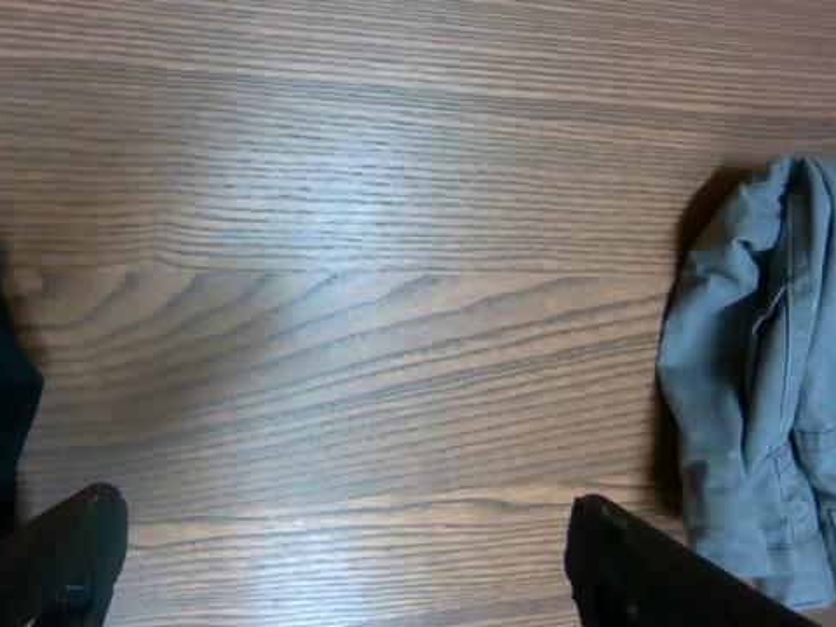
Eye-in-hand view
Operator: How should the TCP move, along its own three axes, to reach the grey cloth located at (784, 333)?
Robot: 23.1 cm to the right; 6.7 cm down; 19.2 cm forward.
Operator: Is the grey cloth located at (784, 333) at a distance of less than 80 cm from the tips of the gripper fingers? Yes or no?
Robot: Yes.
